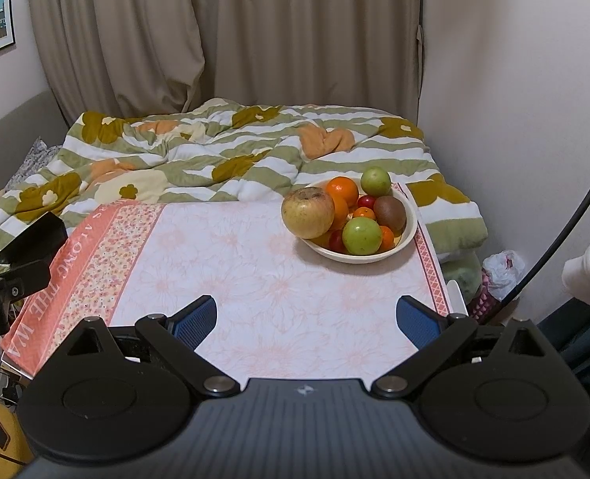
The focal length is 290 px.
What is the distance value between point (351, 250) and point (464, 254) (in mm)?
415

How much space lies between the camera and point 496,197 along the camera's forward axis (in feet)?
2.588

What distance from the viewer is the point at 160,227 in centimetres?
49.1

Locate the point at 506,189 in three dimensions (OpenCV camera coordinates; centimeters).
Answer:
(65.3, -14.8, 73.1)

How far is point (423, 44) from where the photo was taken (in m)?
1.084

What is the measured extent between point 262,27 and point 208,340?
4.708ft

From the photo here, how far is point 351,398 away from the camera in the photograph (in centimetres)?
5.3

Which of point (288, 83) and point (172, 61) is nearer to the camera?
point (172, 61)

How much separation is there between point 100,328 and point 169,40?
4.970 feet

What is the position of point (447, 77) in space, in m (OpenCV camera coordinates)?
(0.629, -0.668, 0.961)

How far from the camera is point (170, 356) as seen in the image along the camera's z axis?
2.73 inches

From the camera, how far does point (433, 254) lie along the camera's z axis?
0.403 metres

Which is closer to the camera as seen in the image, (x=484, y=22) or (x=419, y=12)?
(x=484, y=22)

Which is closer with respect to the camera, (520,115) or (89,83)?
(520,115)

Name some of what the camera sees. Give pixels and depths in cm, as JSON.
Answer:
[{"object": "big yellow-brown apple", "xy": [308, 212], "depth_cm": 37.4}, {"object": "cream bowl", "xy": [409, 239], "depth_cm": 39.7}, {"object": "kiwi", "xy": [391, 212], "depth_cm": 43.4}, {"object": "pink cloth-covered table", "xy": [241, 263], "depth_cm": 42.6}]

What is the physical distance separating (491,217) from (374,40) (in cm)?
104.3

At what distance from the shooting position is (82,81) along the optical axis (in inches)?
46.47

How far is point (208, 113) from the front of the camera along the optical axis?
1276 mm
